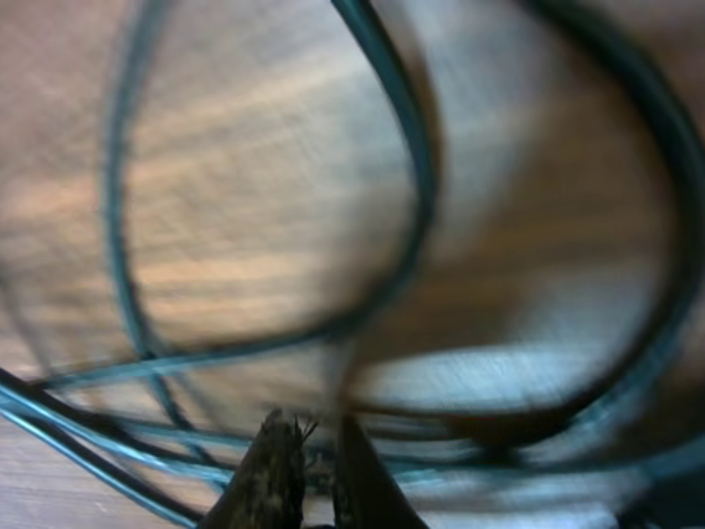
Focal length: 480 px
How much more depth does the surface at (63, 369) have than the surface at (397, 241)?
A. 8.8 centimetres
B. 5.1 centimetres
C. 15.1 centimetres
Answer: B. 5.1 centimetres
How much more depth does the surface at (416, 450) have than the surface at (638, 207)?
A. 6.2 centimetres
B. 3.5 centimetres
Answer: B. 3.5 centimetres
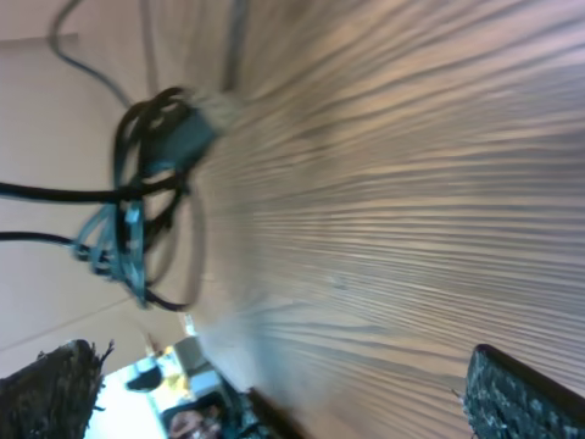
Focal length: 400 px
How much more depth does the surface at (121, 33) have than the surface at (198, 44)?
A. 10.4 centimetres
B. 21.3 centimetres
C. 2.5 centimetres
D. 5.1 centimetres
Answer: B. 21.3 centimetres
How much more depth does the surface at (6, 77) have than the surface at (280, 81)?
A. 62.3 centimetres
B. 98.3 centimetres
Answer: A. 62.3 centimetres
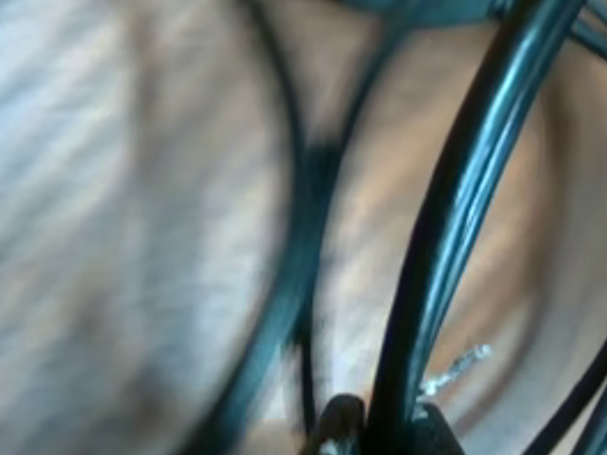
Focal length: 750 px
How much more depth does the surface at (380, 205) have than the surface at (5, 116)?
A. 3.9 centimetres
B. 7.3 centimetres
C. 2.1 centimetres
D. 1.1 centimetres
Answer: A. 3.9 centimetres
